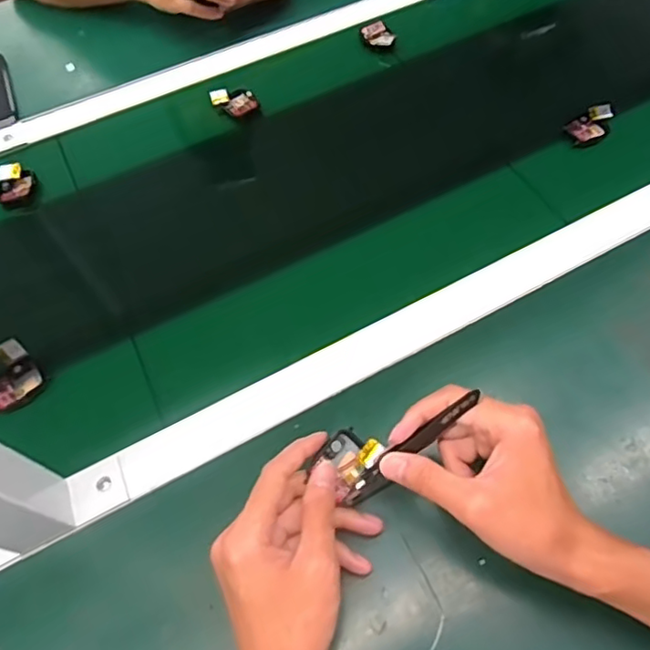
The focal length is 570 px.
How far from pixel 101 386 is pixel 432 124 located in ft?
3.694

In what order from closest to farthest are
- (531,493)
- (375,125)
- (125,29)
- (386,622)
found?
(531,493)
(386,622)
(125,29)
(375,125)

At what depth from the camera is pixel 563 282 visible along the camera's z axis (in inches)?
18.91

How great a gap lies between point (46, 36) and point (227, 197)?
45.3cm

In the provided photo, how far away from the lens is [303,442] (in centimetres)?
40.0

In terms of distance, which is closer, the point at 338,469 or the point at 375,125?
the point at 338,469

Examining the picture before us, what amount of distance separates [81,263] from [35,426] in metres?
0.407

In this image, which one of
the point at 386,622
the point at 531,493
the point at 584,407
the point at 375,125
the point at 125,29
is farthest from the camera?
the point at 375,125

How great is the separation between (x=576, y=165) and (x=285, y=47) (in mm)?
701

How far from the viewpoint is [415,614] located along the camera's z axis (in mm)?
402

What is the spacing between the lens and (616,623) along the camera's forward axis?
1.250 feet

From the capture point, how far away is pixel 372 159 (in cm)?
139.4

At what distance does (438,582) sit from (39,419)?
0.347m

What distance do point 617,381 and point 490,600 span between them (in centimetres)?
19.2

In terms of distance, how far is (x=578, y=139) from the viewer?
1.881 ft

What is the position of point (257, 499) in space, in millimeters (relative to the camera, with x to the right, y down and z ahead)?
(-41, 104, 370)

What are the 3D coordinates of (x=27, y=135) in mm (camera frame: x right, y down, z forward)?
(-345, -224, 658)

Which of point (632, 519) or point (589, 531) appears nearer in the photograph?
point (589, 531)

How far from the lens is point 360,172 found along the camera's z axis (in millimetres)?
1392

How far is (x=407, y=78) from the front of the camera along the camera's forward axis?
135.3cm

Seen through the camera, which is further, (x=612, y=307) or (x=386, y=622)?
(x=612, y=307)

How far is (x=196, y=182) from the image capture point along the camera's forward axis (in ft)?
3.743

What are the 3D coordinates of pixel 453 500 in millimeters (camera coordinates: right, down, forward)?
(77, 102, 353)
